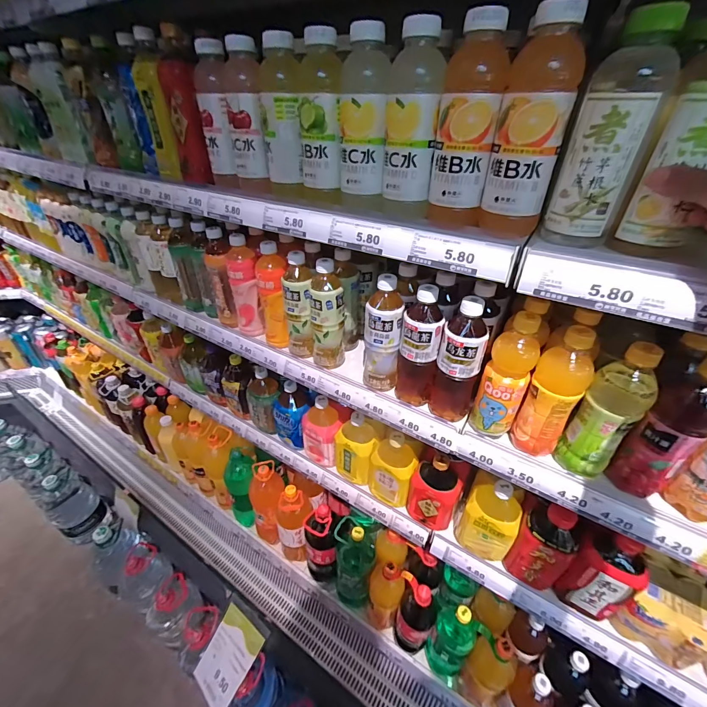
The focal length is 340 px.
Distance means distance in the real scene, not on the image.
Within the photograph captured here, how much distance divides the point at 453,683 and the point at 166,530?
41.86 inches

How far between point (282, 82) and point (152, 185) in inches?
12.84

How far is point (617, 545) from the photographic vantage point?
0.532 meters

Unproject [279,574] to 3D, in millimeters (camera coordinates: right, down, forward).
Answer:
(-226, 679, 1041)

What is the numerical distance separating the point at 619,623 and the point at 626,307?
60.0 cm

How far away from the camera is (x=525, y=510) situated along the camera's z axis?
2.097ft

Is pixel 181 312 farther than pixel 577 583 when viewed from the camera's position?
Yes

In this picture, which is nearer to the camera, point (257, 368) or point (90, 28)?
point (90, 28)

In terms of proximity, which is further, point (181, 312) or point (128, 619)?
point (128, 619)

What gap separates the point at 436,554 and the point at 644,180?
0.727m

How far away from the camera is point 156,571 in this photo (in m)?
1.245

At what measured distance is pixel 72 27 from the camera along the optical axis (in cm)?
55.9

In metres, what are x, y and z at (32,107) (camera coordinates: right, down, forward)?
(-0.662, -0.507, 0.696)

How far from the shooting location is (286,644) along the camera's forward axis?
102.5 cm

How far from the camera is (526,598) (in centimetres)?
64.3

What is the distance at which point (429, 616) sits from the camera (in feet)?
2.490

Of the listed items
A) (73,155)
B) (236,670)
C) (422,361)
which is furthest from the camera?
(236,670)

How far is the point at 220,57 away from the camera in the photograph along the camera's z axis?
48.4 centimetres

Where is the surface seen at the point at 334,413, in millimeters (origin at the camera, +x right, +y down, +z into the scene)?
(-45, 139, 784)

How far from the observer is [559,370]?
0.426 metres

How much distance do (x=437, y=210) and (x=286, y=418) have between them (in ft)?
1.964

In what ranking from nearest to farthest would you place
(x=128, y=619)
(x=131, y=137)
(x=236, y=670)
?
1. (x=131, y=137)
2. (x=236, y=670)
3. (x=128, y=619)

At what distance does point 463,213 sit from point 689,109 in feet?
0.652
